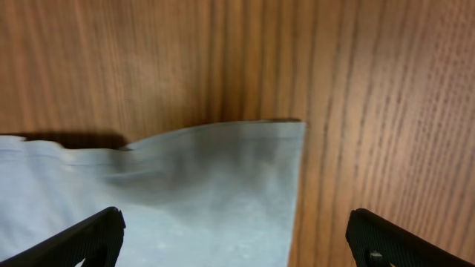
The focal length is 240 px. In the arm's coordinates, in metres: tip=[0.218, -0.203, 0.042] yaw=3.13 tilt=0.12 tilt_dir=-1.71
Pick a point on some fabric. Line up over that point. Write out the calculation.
Fabric: pixel (198, 182)
Going straight down, the gripper lands at: (234, 165)
Gap right in the image ≈ -0.021 m
Gap up in the image ≈ -0.011 m
Image right, in the arm's axes = (cos(yaw), sin(yaw)) = (cos(3.13), sin(3.13)) = (-1.000, 0.012)
Image up, in the arm's axes = (-sin(yaw), cos(yaw)) = (-0.012, -1.000)
Move = gap right × image right + gap up × image up = -0.021 × (-1.000, 0.012) + (-0.011) × (-0.012, -1.000) = (0.021, 0.011) m
Goal = tip + move = (0.218, -0.203) + (0.021, 0.011) = (0.239, -0.192) m
Length of the move = √(0.021² + 0.011²) = 0.024 m
Lined up already (within 0.02 m)? 0.024 ≥ 0.02, so no
